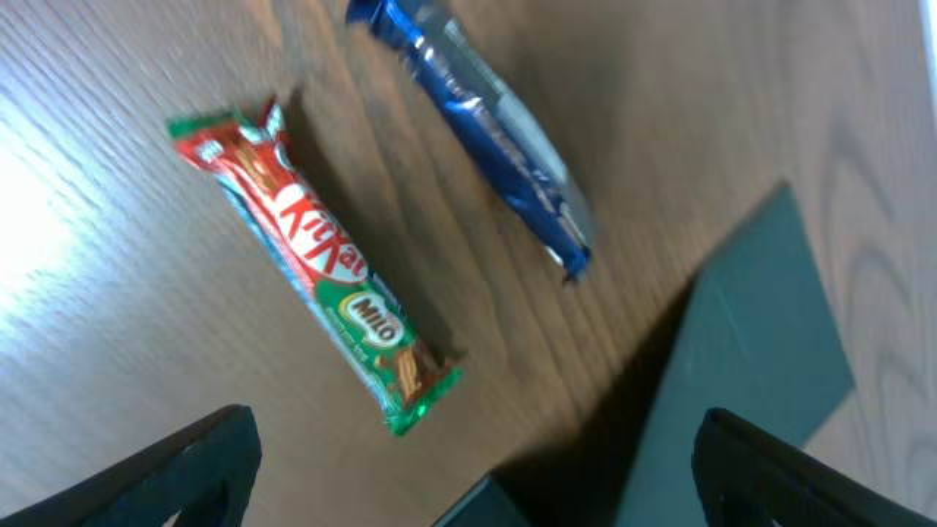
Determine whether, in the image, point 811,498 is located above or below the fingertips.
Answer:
Point 811,498 appears below the fingertips in the image.
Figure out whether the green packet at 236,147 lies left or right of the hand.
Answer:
left
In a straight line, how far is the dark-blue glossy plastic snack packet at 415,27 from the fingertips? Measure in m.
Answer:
Around 0.125m to the dark-blue glossy plastic snack packet at 415,27.
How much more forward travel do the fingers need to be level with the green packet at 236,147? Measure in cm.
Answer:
Looks like 7.3cm.
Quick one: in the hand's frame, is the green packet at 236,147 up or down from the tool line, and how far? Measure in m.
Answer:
The TCP, moving up or down in the tool frame to center on the green packet at 236,147, needs to go 0.041m up.
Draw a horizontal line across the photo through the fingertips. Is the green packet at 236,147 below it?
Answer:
No.
